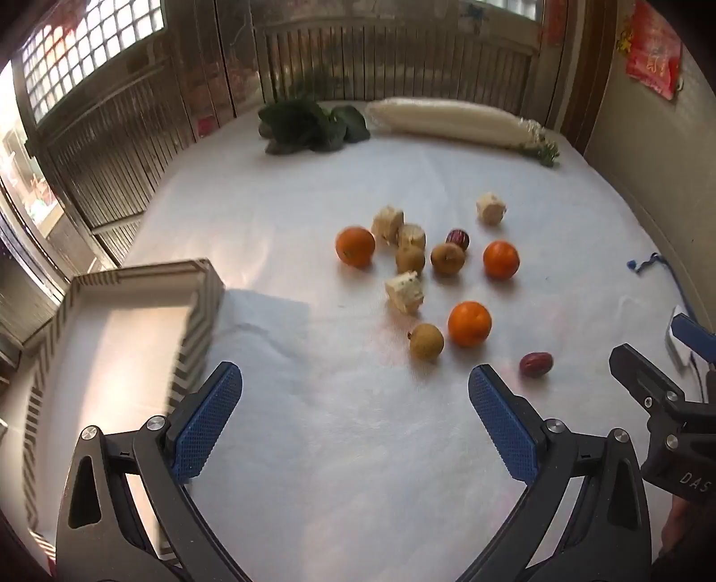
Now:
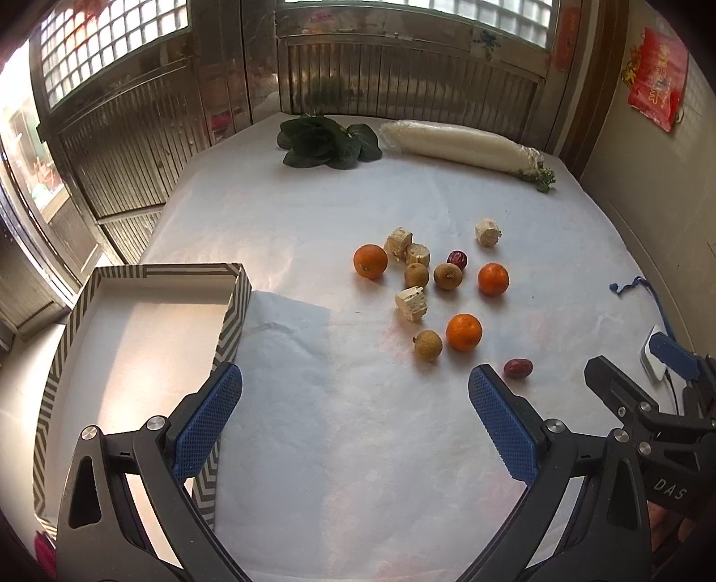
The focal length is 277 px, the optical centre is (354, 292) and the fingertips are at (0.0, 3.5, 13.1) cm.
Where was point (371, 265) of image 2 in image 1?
[355, 250]
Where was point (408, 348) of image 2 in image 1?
[402, 346]
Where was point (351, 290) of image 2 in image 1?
[333, 281]
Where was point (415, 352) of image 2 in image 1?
[411, 351]
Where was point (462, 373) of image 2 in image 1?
[466, 373]
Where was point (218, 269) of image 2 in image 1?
[186, 267]
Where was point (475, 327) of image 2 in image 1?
[483, 318]
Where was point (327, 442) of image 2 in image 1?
[305, 459]
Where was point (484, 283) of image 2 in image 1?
[490, 264]
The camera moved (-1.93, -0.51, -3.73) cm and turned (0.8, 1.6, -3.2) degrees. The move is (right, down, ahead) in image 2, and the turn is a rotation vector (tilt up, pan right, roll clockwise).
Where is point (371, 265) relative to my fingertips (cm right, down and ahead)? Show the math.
Match in image 1: (355, 250)
Lens distortion: small
Corrected for the turn = (355, 250) rotated by (-0.8, -1.6, 3.2) degrees = (350, 254)
Parallax in x = 350 - 371 = -21 px
Pixels from centre = 350 - 354 = -4 px
Depth = (focal length · move right - pixels from centre · move ahead) / parallax = (277 · (-1.93) - (-4) · (-3.73)) / (-21) = (-534.61 - 14.92) / (-21) = -549.53 / (-21) = 26.2 cm
Right of the camera = (x - centre x) · depth / focal length = (371 - 354) · 26.2 / 277 = 1.6 cm
Down from the camera = (y - centre y) · depth / focal length = (265 - 292) · 26.2 / 277 = -2.6 cm
Offset = (right, down, depth) - fingertips = (1.6, -2.6, 26.2) - (0.0, 3.5, 13.1) = (1.6, -6.1, 13.1) cm
Would closing now pinch that exact spot? no
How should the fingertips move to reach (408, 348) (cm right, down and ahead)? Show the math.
Match in image 1: (402, 346)
Lens distortion: small
Corrected for the turn = (402, 346) rotated by (-0.8, -1.6, 3.2) degrees = (391, 352)
Parallax in x = 391 - 408 = -17 px
Pixels from centre = 391 - 354 = 37 px
Depth = (focal length · move right - pixels from centre · move ahead) / parallax = (277 · (-1.93) - 37 · (-3.73)) / (-17) = (-534.61 - (-138.01)) / (-17) = -396.6 / (-17) = 23.3 cm
Right of the camera ≈ 4.7 cm
Down from the camera ≈ 4.8 cm
Offset = (right, down, depth) - fingertips = (4.7, 4.8, 23.3) - (0.0, 3.5, 13.1) = (4.7, 1.3, 10.2) cm
Would closing now pinch that exact spot? no
